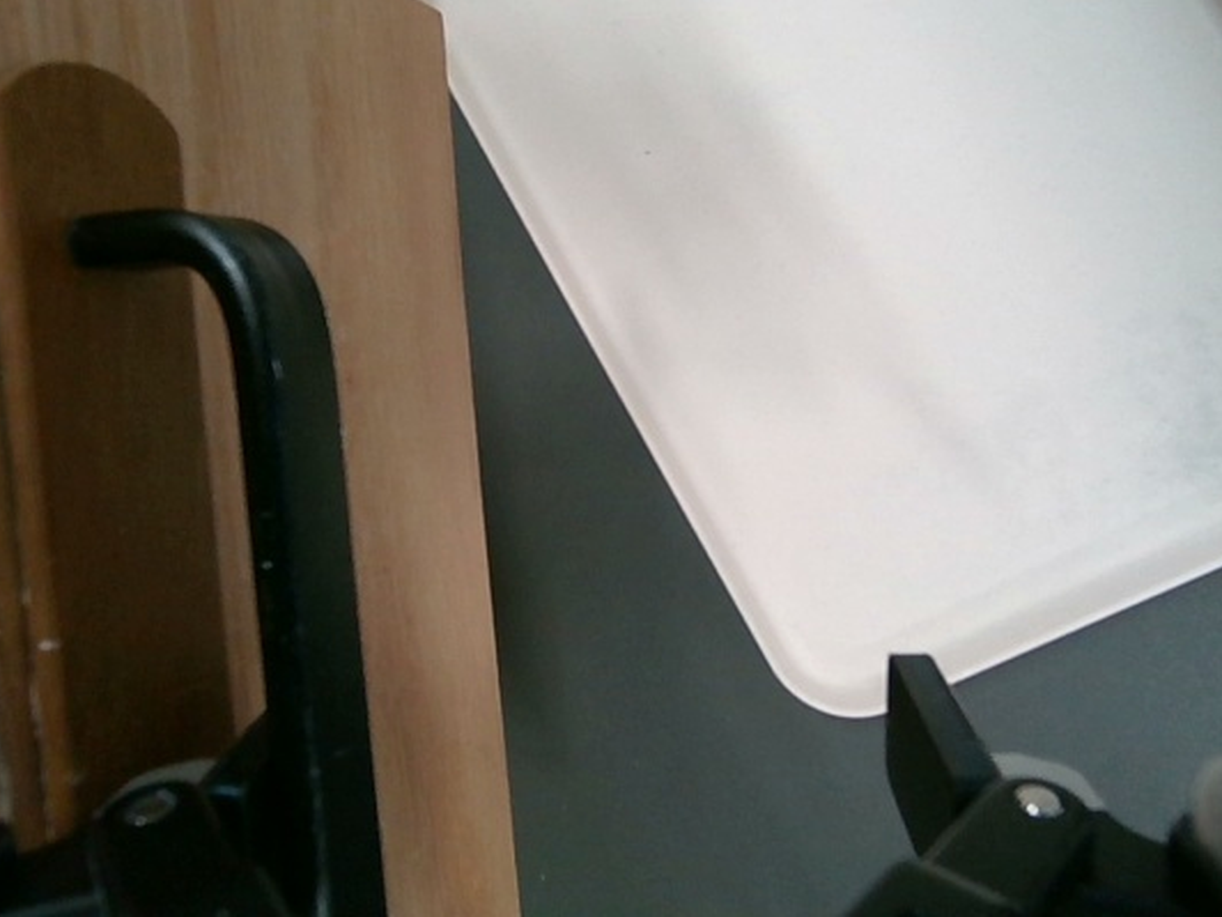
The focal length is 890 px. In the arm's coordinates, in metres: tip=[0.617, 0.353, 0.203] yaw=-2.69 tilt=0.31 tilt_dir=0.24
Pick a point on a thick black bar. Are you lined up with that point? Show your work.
Thick black bar: at (322, 791)
Going straight down, the gripper lands at: (812, 461)
Error right in the image ≈ -0.018 m
Error up in the image ≈ 0.003 m
Image right, in the arm's axes = (cos(yaw), sin(yaw)) = (cos(-2.69), sin(-2.69)) = (-0.900, -0.436)
Image up, in the arm's axes = (-sin(yaw), cos(yaw)) = (0.436, -0.900)
Move = error right × image right + error up × image up = -0.018 × (-0.900, -0.436) + 0.003 × (0.436, -0.900) = (0.018, 0.005) m
Target = tip + move = (0.617, 0.353) + (0.018, 0.005) = (0.635, 0.358) m
Length of the move = √(0.018² + 0.005²) = 0.019 m
Lined up (within 0.02 m)? 0.019 < 0.02, so yes
